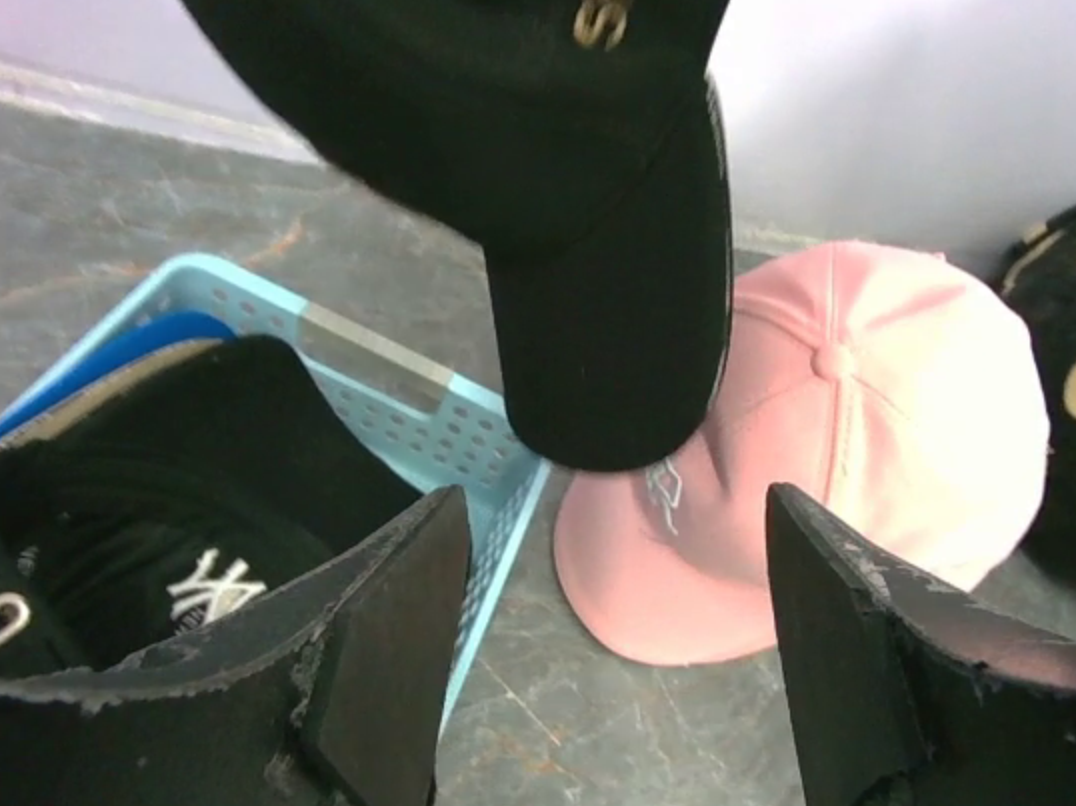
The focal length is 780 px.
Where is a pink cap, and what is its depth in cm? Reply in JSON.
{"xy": [875, 425], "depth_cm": 30.3}
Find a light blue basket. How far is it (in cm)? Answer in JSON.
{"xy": [425, 421], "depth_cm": 41.9}
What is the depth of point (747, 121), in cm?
59.0
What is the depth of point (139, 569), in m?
0.325
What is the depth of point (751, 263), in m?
0.686
